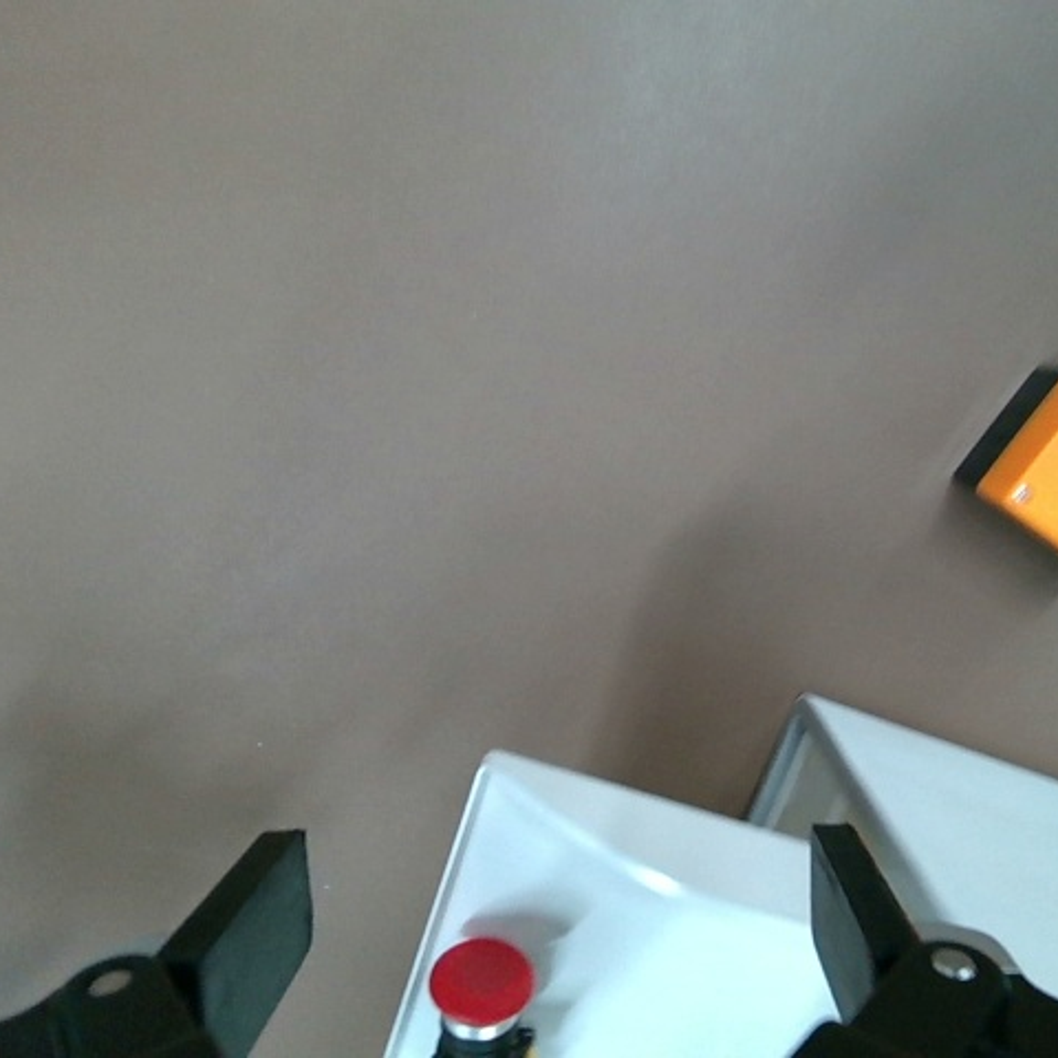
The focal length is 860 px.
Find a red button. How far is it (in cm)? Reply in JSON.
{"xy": [481, 979], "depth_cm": 31.0}
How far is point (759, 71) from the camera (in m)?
0.394
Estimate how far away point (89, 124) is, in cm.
39.6
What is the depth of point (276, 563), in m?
0.444
